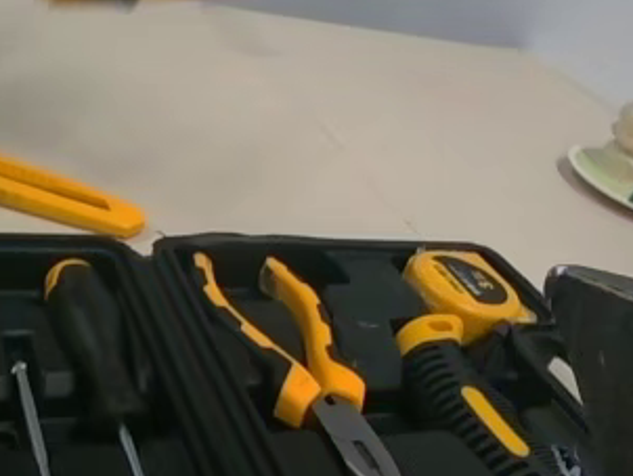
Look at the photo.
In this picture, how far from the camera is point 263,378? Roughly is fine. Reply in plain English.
About 29 cm from the camera.
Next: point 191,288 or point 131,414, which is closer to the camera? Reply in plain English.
That would be point 131,414.
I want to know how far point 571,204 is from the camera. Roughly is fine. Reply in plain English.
Looks like 61 cm.
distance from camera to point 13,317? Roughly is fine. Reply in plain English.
Close to 28 cm.
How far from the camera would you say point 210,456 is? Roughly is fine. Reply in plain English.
Maybe 25 cm.
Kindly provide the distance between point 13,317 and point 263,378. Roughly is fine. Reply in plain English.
Somewhere around 9 cm.
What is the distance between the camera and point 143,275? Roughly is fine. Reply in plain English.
Estimated at 32 cm.
